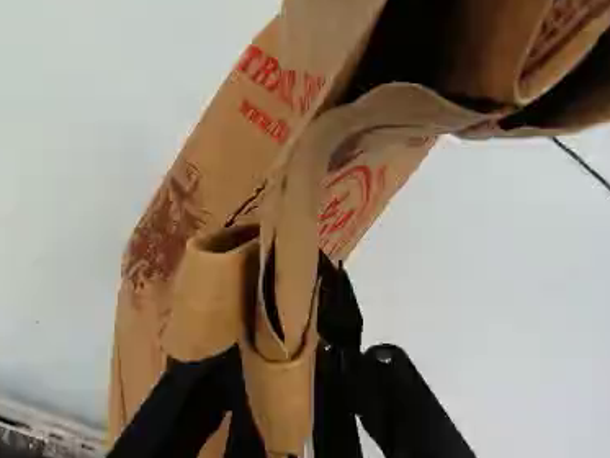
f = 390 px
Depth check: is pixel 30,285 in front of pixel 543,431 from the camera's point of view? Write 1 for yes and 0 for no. 1
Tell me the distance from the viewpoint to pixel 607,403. 1089 mm
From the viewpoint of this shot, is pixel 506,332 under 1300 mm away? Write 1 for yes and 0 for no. 1
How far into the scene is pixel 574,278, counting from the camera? 1105 mm
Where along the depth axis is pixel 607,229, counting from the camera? 1161 mm
